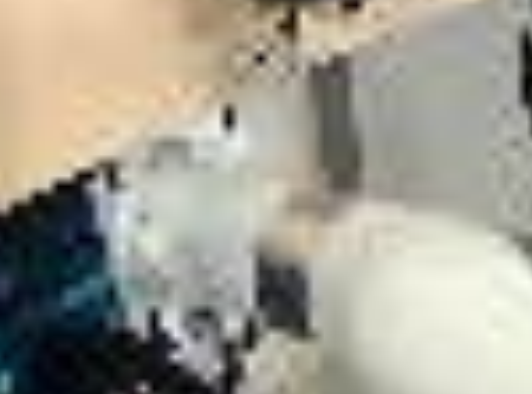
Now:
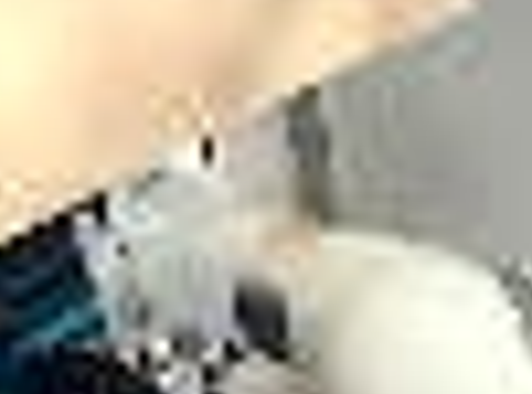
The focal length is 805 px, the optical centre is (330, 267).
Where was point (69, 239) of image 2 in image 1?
[81, 206]
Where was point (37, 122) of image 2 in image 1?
[50, 83]
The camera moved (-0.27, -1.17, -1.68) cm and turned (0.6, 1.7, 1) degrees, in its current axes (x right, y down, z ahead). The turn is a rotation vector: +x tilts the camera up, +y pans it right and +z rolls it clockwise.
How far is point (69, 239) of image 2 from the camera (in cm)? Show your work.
Same point in image 1: (81, 206)
Lens distortion: too large to triangulate
Depth by eye: about 51.7 cm
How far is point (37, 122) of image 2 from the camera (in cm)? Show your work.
Same point in image 1: (50, 83)
Lens distortion: too large to triangulate
Depth by eye: about 43.6 cm
